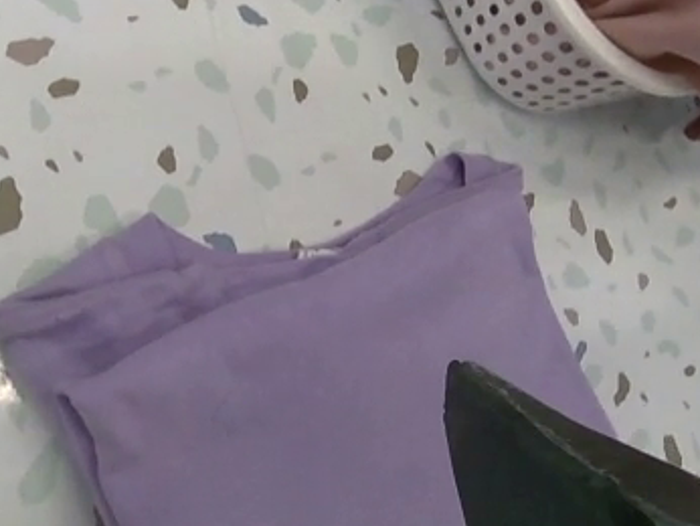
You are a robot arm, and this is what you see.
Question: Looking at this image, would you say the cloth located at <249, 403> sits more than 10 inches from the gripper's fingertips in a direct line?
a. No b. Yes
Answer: a. No

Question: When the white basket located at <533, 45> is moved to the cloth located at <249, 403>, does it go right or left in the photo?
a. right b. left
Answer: b. left

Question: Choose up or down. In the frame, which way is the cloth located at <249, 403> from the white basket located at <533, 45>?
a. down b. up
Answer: a. down

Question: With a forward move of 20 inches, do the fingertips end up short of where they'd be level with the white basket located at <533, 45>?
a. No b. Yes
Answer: a. No

